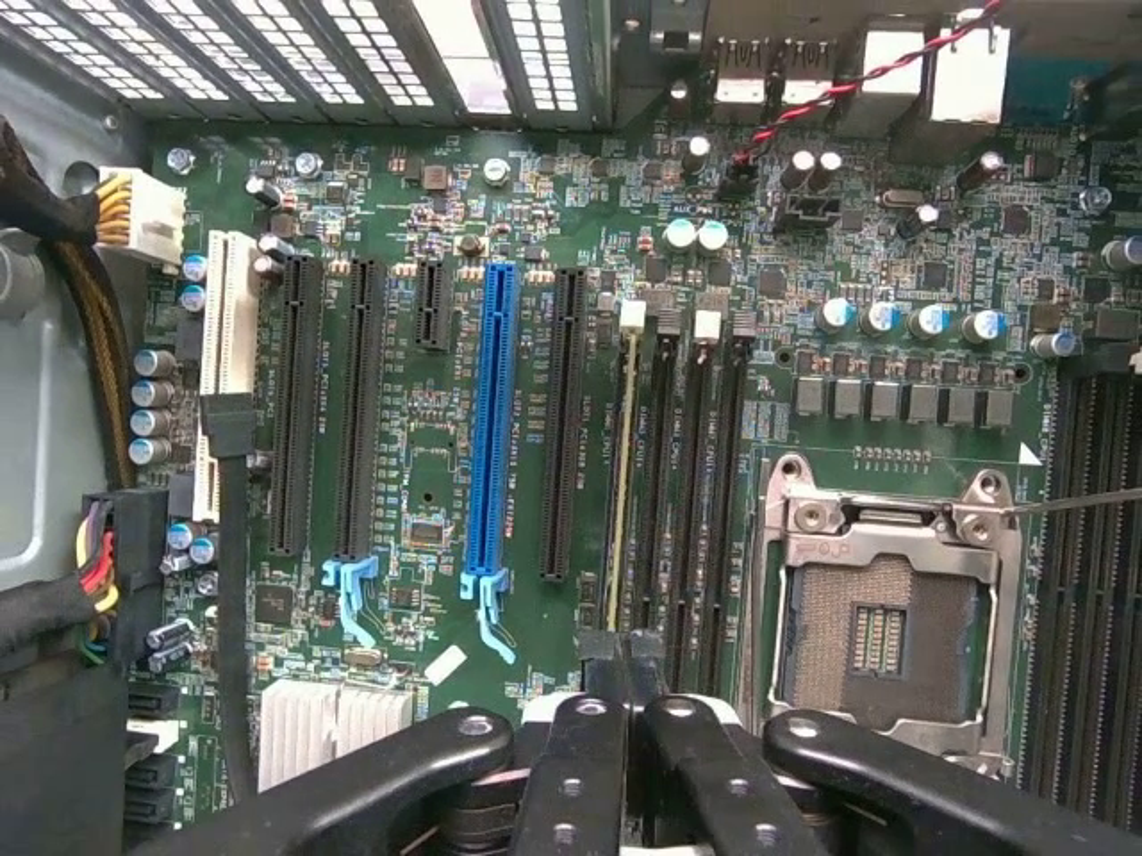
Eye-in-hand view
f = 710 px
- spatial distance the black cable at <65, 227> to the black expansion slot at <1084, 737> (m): 0.30
